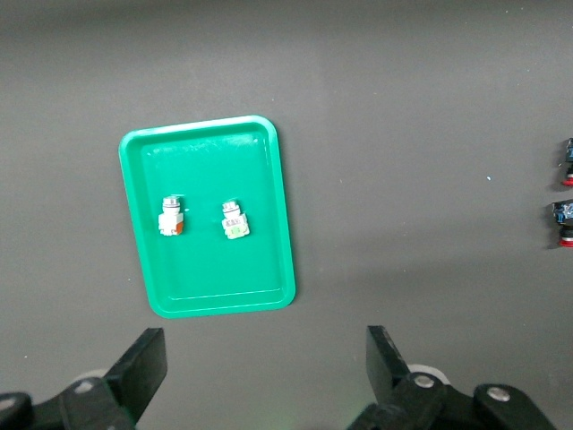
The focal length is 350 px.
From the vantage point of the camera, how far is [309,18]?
546mm

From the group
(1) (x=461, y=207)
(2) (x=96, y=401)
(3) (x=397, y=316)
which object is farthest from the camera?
(3) (x=397, y=316)

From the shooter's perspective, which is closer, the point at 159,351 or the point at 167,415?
the point at 159,351

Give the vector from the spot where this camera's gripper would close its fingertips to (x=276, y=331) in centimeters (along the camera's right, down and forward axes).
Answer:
(-1.4, 14.8, 48.4)

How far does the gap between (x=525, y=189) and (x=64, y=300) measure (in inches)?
33.70

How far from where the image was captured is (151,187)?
606 mm

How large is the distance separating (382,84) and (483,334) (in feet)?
1.585

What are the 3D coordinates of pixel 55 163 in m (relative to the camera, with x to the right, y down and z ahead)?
(-0.412, -0.097, 0.605)

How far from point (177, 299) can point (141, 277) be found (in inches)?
3.07

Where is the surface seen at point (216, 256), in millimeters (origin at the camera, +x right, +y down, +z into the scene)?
(-131, 68, 626)

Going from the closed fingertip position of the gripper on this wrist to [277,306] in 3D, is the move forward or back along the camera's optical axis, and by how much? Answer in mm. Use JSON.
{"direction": "forward", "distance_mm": 446}

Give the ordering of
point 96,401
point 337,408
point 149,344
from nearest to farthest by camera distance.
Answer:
point 96,401
point 149,344
point 337,408

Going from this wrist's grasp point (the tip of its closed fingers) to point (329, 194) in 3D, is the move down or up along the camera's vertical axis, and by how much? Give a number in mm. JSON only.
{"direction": "up", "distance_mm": 103}

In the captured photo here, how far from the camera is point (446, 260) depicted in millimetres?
611

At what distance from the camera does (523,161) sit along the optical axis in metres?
0.574

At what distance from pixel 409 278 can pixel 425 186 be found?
16.4 centimetres

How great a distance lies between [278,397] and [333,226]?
0.357m

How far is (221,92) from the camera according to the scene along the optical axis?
0.572 meters

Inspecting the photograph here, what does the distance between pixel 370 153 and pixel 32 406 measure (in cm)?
54.9

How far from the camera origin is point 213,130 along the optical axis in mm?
568

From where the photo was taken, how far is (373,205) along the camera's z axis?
598mm

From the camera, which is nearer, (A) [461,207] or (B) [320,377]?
(A) [461,207]

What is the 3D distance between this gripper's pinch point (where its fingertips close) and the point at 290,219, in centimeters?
44.8

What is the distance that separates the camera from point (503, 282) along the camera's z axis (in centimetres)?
61.4

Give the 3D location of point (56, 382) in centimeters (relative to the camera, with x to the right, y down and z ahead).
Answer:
(-46.6, 32.9, 69.0)

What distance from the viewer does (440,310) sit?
2.062ft

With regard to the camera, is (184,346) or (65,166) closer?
(65,166)
